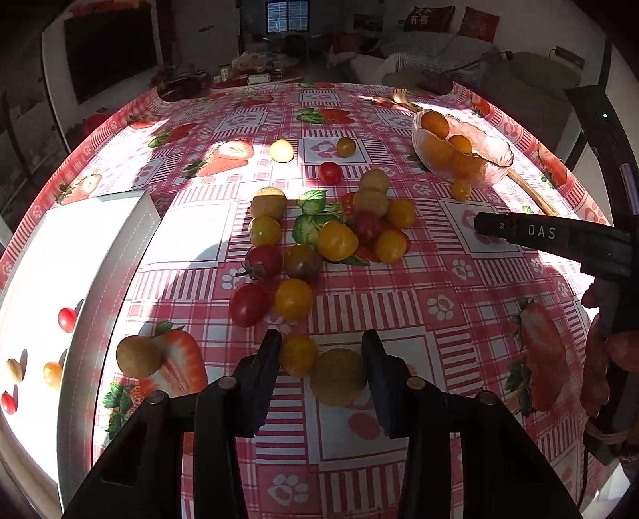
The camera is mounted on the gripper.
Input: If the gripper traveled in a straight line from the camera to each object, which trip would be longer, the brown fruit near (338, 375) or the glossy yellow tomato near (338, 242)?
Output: the glossy yellow tomato
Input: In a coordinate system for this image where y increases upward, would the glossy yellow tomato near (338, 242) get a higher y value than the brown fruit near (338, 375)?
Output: yes
